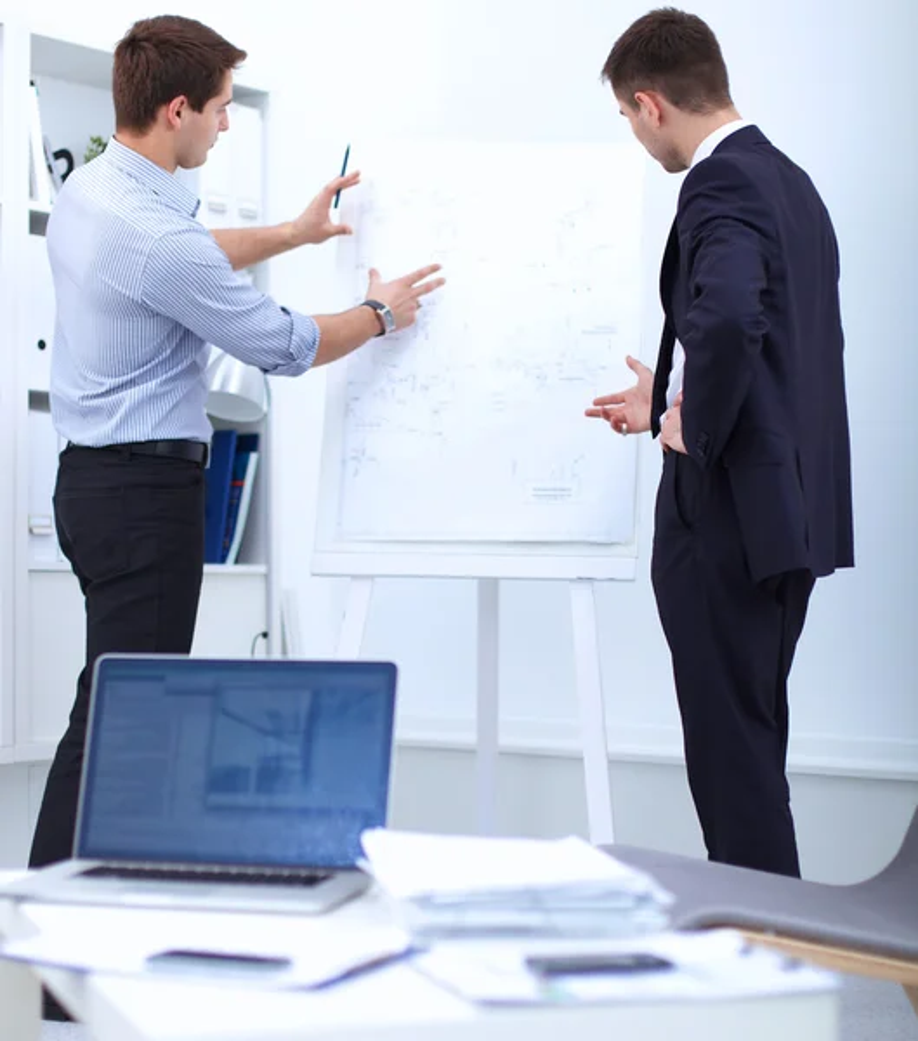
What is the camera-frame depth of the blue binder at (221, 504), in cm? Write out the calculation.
Opposite edges: (224, 430), (209, 564)
Actual size across the line of sight ≈ 30.7 cm
Apparent size = √((224 - 209)² + (564 - 430)²) = 135 px
Focal length ≈ 2340 px
Distance from the camera = focal length · actual size / apparent size = 2340 · 30.7 / 135 = 532.1 cm
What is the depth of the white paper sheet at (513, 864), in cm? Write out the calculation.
Opposite edges: (362, 864), (649, 877)
Actual size across the line of sight ≈ 30.0 cm
Apparent size = √((649 - 362)² + (877 - 864)²) = 287 px
Distance from the camera = focal length · actual size / apparent size = 2340 · 30.0 / 287 = 244.6 cm
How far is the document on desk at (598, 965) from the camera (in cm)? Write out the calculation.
Opposite edges: (437, 983), (827, 973)
Actual size across the line of sight ≈ 36.2 cm
Apparent size = √((827 - 437)² + (983 - 973)²) = 390 px
Distance from the camera = focal length · actual size / apparent size = 2340 · 36.2 / 390 = 217.2 cm
